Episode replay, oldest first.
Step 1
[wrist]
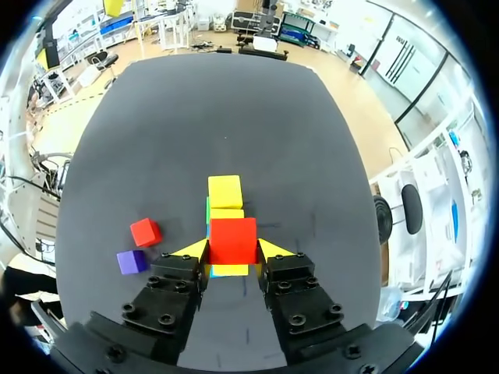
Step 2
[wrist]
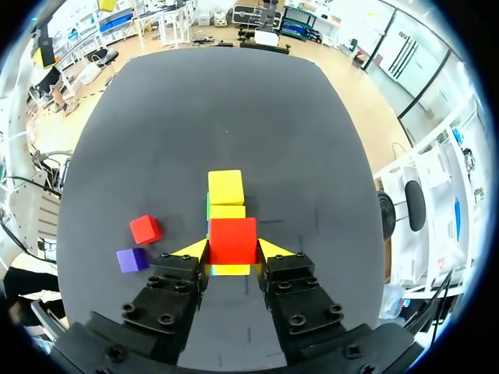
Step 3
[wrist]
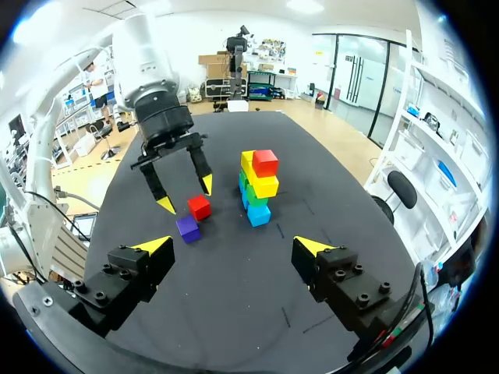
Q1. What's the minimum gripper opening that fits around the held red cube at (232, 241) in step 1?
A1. 3.0 cm

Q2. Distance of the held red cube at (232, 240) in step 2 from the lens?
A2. 10.0 cm

